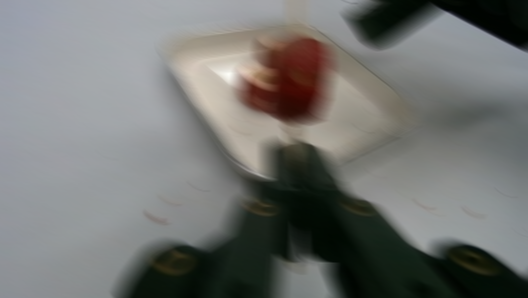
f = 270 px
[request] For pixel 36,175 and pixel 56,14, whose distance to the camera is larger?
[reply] pixel 56,14
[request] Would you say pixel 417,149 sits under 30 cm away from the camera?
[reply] Yep.
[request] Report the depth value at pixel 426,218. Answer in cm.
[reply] 16.1
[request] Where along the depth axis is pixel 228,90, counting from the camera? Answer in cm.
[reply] 20.0
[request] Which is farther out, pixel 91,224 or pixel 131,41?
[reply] pixel 131,41
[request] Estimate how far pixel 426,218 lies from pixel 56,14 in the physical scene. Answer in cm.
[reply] 32.3
